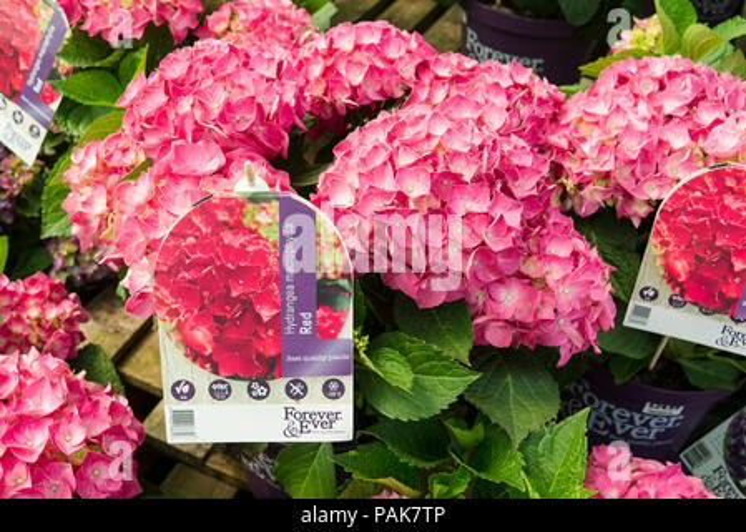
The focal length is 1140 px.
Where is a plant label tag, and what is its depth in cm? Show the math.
Location: (255, 321)
Opposite edges: (245, 192), (265, 441)
Span in pixels = √((265 - 245)² + (441 - 192)²) = 250 px
True span ≈ 12.5 cm
Depth = focal length × true span / span in pixels = 1140 × 12.5 / 250 = 57.0 cm
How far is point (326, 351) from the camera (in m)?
0.571
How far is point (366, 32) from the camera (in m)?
0.696
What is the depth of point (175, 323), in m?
0.571
